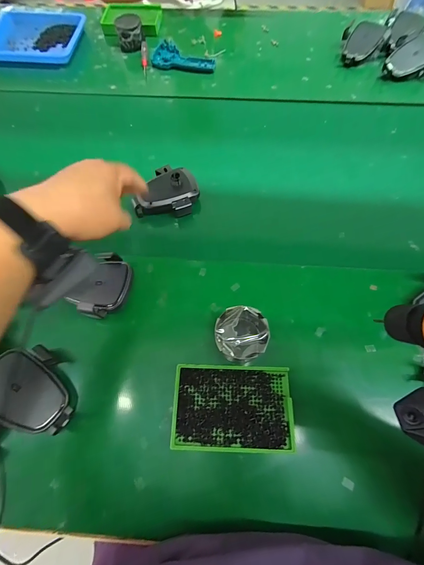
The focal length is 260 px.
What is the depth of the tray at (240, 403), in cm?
31.2
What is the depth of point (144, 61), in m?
0.606
